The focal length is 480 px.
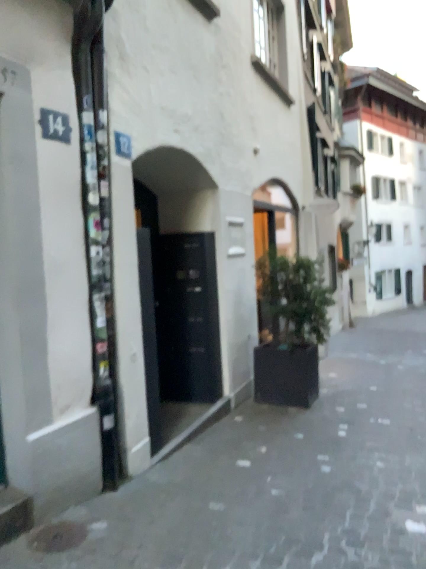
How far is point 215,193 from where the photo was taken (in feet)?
15.7

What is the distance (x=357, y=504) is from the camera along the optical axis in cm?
284

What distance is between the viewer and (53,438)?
2.59 metres

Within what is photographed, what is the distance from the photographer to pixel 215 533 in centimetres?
244

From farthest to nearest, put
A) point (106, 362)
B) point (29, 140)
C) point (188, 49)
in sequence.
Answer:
point (188, 49) > point (106, 362) > point (29, 140)

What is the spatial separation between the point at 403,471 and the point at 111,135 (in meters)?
3.04

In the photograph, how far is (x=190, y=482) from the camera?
3.12 meters

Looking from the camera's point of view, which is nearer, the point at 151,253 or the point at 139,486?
the point at 139,486

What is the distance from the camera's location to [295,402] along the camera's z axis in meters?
4.99

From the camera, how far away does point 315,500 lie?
2.88 m

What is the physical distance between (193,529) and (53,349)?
47.5 inches

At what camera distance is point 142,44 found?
136 inches

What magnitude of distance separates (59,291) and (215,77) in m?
3.03

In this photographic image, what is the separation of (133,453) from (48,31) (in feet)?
8.75

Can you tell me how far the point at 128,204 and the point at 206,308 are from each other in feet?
5.98

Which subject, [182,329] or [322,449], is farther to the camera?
[182,329]

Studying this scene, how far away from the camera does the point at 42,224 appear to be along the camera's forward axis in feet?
8.37

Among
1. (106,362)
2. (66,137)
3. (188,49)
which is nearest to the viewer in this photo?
(66,137)

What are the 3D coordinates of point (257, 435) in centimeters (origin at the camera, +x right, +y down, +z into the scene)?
(39, 135, 413)

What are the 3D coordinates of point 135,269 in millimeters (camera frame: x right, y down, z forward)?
(-526, -64, 3293)

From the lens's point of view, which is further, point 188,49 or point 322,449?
point 188,49

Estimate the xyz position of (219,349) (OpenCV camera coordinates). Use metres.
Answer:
(0.08, 0.71, 4.84)

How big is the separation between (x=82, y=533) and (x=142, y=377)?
1160 mm
